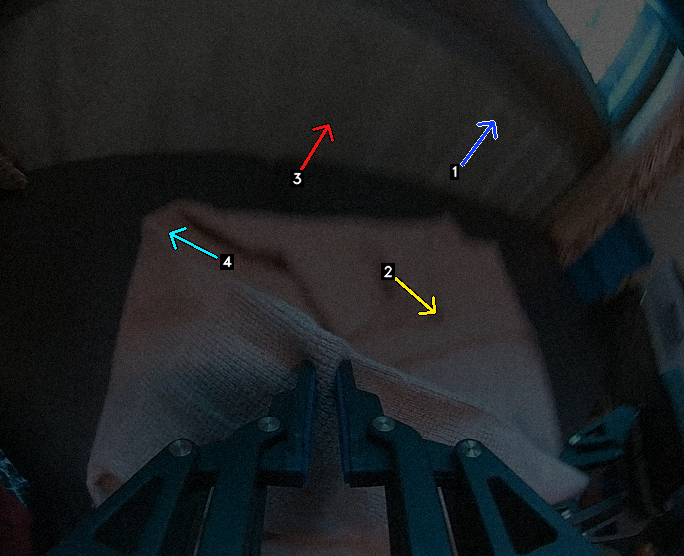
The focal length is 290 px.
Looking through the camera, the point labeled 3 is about 42.9 centimeters away.
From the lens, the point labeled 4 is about 21.9 centimeters away.
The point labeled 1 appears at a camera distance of 48.7 centimeters.
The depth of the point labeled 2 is 31.8 centimeters.
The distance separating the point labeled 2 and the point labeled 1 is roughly 46.6 centimeters.
